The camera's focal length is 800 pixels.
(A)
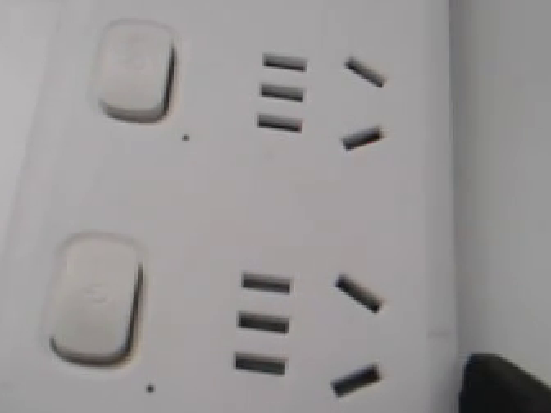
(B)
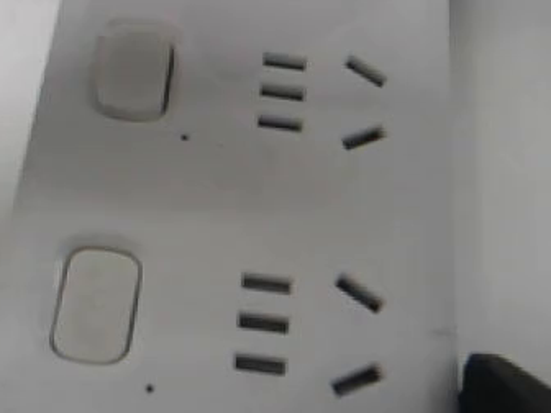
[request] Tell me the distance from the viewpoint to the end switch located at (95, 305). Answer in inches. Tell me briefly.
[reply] Looks like 4.5 inches.
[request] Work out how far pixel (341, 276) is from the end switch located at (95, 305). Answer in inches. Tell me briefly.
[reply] The distance is about 1.5 inches.
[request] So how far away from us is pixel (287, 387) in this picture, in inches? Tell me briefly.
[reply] Maybe 4.5 inches.
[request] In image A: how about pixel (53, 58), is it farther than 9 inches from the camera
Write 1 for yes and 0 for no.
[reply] 0
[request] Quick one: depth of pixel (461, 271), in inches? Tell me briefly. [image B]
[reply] Looks like 6.4 inches.
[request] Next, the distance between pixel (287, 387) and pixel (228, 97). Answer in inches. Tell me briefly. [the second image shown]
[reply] About 2.0 inches.
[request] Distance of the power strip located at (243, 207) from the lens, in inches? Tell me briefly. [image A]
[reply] Roughly 4.9 inches.
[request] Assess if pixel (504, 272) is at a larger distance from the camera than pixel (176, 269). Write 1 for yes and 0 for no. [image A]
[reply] 1
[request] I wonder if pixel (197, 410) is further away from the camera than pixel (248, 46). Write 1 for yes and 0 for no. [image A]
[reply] 0
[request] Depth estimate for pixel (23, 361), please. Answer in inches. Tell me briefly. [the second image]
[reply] 4.3 inches from the camera.
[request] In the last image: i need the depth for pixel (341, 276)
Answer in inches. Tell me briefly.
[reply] Close to 4.9 inches.
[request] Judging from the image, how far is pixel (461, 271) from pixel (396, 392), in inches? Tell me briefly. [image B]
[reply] Somewhere around 2.0 inches.
